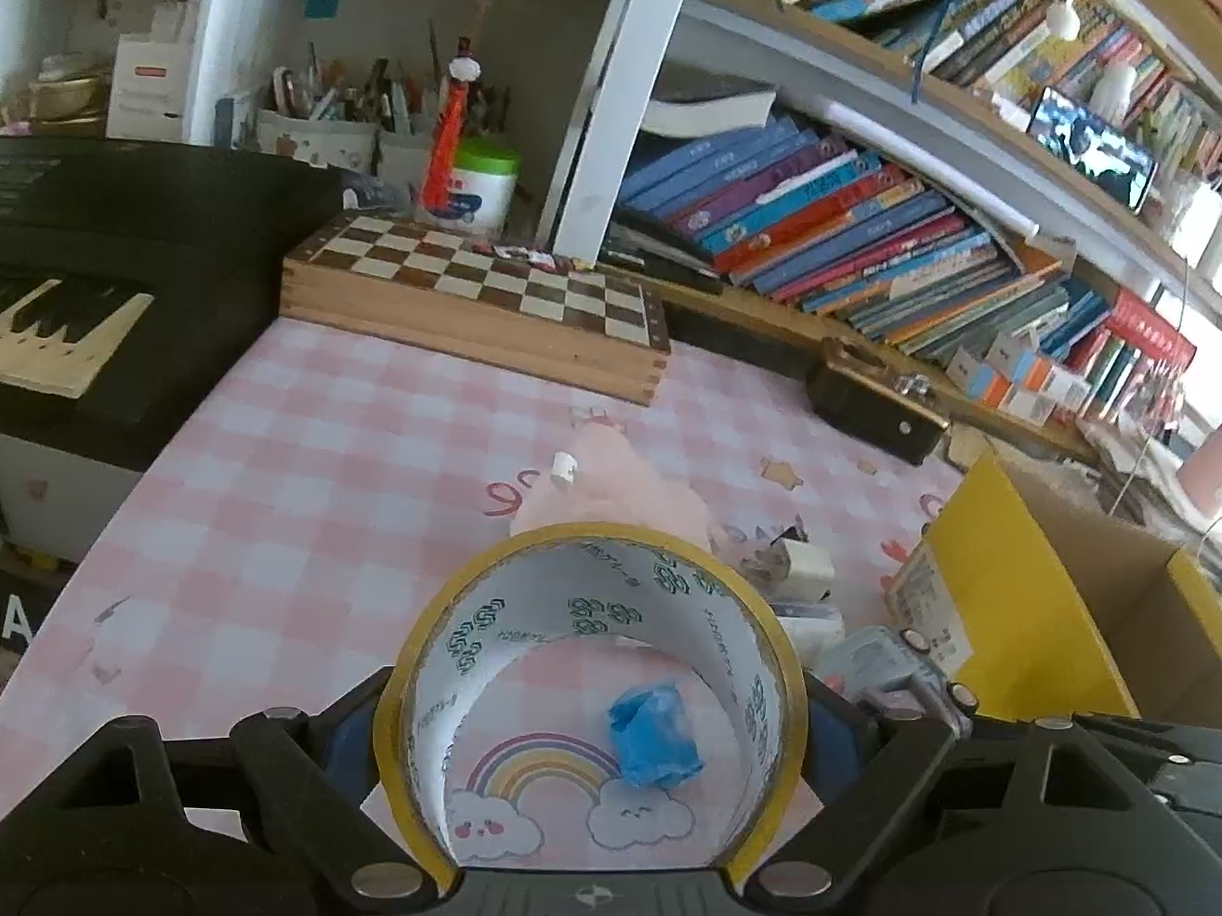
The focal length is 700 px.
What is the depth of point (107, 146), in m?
0.494
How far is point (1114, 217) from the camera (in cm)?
53.7
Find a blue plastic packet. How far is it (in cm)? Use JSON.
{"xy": [649, 719], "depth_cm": 26.7}
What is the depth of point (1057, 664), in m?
0.257
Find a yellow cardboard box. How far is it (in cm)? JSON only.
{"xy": [1045, 602], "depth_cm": 27.6}
